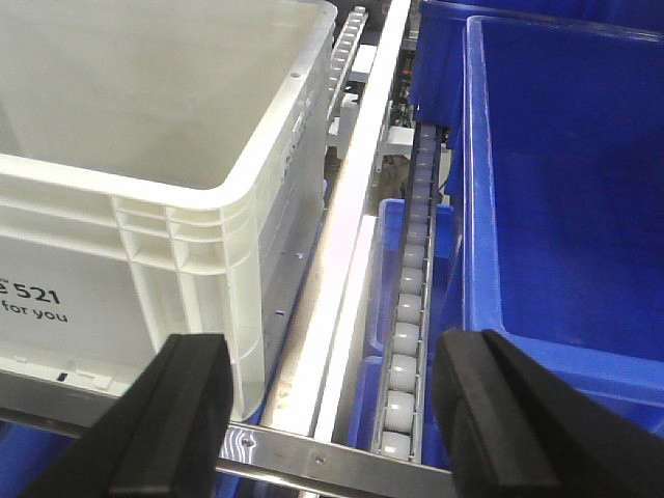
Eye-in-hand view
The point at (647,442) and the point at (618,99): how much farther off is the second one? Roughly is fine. 0.54 m
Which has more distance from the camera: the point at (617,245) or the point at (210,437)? the point at (617,245)
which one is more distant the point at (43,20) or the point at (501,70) the point at (501,70)
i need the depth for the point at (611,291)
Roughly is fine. 0.50 m
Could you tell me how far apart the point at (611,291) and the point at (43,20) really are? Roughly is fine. 0.61 m
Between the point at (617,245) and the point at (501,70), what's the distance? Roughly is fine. 0.25 m
